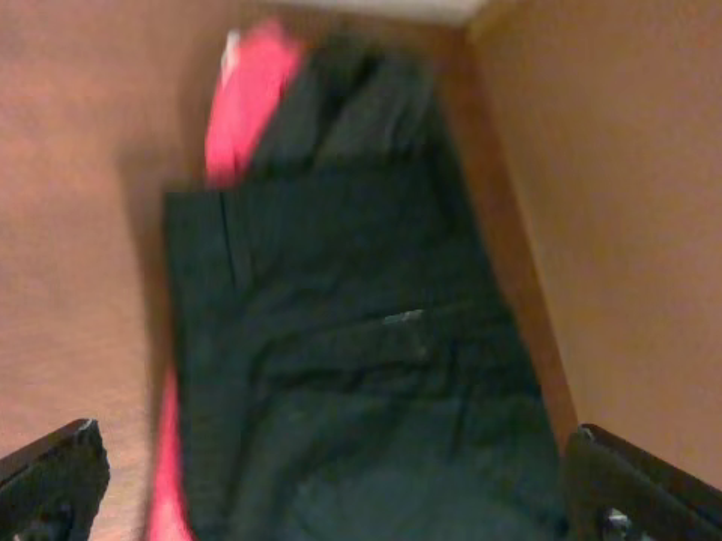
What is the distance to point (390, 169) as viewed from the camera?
322 mm

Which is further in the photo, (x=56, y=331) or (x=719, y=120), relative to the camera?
(x=719, y=120)

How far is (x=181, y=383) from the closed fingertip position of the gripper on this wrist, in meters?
0.174

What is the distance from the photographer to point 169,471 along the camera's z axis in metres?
0.244

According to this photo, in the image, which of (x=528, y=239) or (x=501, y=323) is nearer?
(x=501, y=323)

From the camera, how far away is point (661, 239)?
1.284 feet

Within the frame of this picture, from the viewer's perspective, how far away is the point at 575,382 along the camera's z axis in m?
0.448

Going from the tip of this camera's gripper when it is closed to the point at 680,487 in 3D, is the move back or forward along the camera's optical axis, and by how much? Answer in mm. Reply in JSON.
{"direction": "back", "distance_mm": 25}

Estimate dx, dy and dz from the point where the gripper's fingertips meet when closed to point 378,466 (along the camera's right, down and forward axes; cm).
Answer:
(1.5, 7.8, 18.5)

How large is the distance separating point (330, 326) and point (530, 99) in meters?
0.309

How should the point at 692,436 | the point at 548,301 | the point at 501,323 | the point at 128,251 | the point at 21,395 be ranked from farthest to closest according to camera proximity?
the point at 548,301 > the point at 692,436 > the point at 501,323 > the point at 128,251 > the point at 21,395

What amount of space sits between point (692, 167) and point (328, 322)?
29.6 centimetres

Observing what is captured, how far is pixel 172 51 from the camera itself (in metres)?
0.301

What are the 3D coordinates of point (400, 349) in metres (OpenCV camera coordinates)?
(0.024, 0.048, 0.302)

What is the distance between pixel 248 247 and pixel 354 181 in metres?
0.082

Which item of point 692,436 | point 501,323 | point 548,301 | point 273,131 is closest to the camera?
point 273,131

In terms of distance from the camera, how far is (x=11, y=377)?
0.222 m

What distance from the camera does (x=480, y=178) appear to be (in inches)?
17.49

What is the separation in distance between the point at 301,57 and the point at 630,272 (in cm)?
31.0

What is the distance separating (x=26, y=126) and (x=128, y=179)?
0.056m

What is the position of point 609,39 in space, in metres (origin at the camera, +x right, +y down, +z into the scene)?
(0.199, -0.186, 0.400)

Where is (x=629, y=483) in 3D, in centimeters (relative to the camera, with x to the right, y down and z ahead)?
(4.1, 3.3, 7.7)

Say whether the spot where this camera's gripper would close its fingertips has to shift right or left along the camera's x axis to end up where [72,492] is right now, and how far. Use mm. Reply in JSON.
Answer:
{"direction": "left", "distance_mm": 44}

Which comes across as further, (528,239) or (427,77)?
(528,239)

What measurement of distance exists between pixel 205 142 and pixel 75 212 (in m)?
0.089

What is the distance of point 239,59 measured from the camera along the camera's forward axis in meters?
0.300

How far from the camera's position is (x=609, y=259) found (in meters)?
0.423
